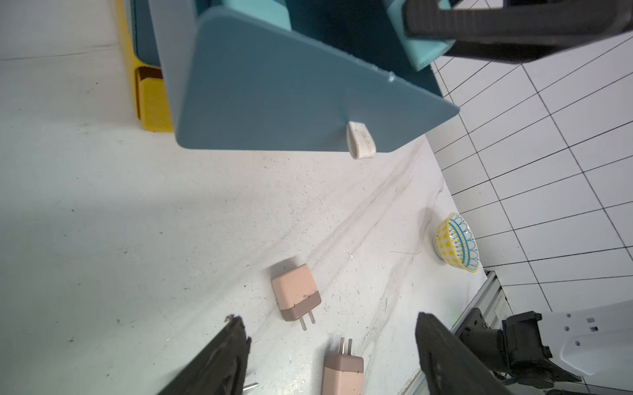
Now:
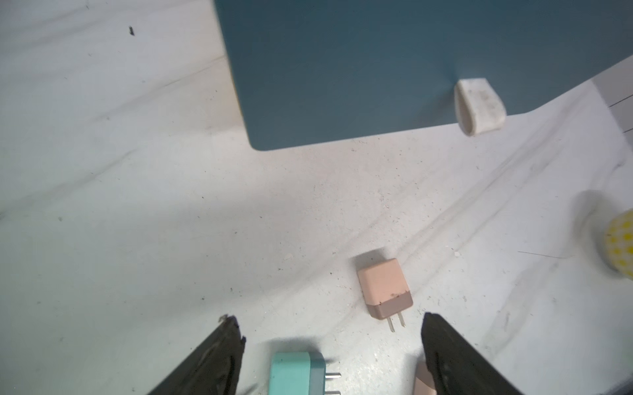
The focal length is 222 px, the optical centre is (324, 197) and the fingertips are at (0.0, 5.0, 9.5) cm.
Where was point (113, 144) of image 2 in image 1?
out of view
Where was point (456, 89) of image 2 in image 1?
[347, 127]
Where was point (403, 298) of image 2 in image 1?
[313, 297]
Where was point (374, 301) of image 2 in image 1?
[288, 304]
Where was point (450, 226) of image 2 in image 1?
[346, 234]
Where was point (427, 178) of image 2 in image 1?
[328, 196]
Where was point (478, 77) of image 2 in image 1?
[360, 122]
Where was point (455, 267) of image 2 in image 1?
[351, 267]
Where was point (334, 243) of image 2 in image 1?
[248, 255]
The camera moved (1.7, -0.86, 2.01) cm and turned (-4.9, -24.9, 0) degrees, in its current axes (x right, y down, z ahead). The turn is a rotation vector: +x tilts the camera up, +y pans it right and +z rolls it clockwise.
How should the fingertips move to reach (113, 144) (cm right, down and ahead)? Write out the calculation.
Same point in image 1: out of view, so can't triangulate
Depth ~ 21.2 cm
Right of the camera ~ -20.2 cm
Down from the camera ~ -4.8 cm
From the fingertips = (right, down, depth) - fingertips = (-20.2, -4.8, 21.2) - (0.0, 5.0, 9.5) = (-20.2, -9.8, 11.7) cm
Would the fingertips close on that exact spot? no
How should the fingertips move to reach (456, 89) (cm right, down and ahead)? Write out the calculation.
Same point in image 1: (347, 127)
Lens distortion: small
Without the rotation = (347, 127) rotated by (4.9, 24.9, 0) degrees = (459, 92)
Parallax in x = 459 - 456 = 3 px, too small to triangulate
Depth ~ 9.1 cm
Right of the camera ~ 5.3 cm
Down from the camera ~ -4.1 cm
From the fingertips = (right, down, depth) - fingertips = (5.3, -4.1, 9.1) - (0.0, 5.0, 9.5) = (5.3, -9.1, -0.4) cm
Would the fingertips close on that exact spot? no
